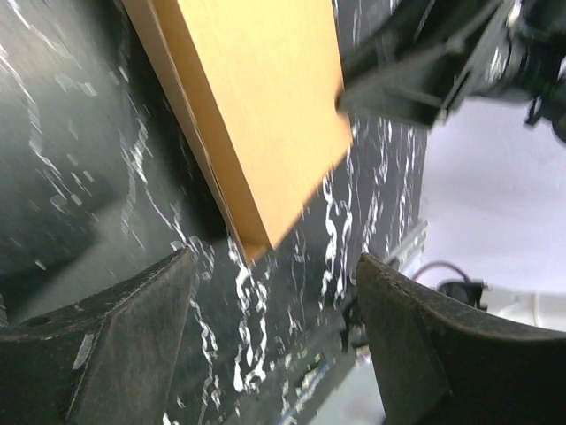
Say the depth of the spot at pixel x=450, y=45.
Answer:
roughly 0.235 m
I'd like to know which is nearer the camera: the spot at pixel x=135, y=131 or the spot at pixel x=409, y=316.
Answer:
the spot at pixel x=409, y=316
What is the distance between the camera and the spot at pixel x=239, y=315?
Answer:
roughly 0.255 m
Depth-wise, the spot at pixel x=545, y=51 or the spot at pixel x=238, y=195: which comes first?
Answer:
the spot at pixel x=238, y=195
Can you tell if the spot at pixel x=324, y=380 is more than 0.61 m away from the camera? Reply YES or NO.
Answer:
NO
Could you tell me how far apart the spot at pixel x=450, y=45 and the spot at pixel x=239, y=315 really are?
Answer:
roughly 0.241 m
